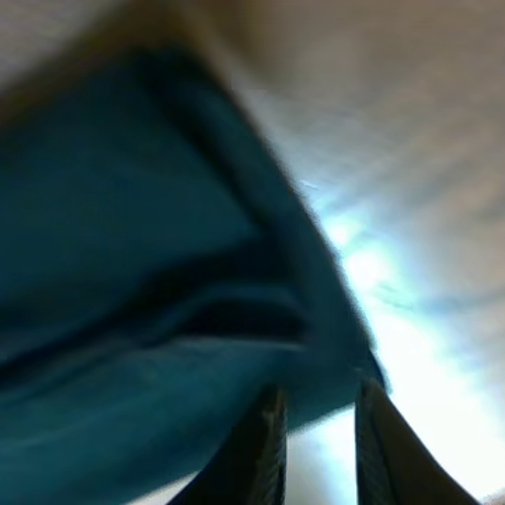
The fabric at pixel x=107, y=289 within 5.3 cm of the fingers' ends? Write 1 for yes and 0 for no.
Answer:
0
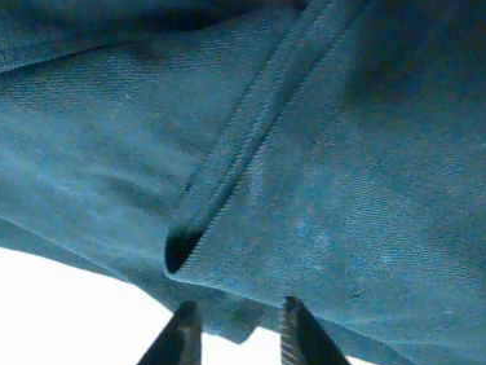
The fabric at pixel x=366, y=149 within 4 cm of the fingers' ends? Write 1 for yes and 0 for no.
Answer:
0
